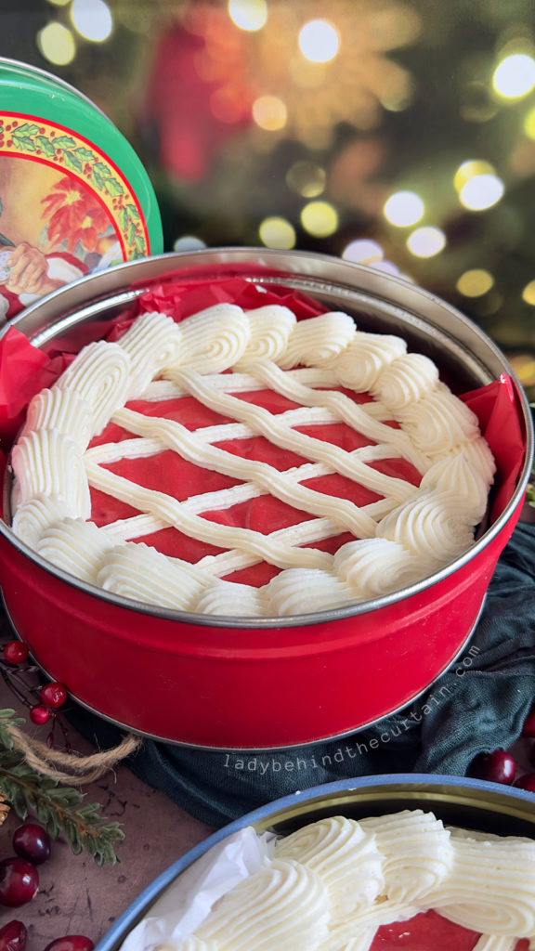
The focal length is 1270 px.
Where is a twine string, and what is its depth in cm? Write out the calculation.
Position in the image: (71, 761)
Endpoints: (15, 749), (138, 749)
Size in the image = 138 - 15 = 123 px
Actual size ~ 4.5 cm
Distance = focal length * actual size / size in the image = 1270 * 4.5 / 123 = 46.5 cm
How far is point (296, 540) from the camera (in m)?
0.486
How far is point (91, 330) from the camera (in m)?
0.570
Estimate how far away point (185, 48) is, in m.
0.538
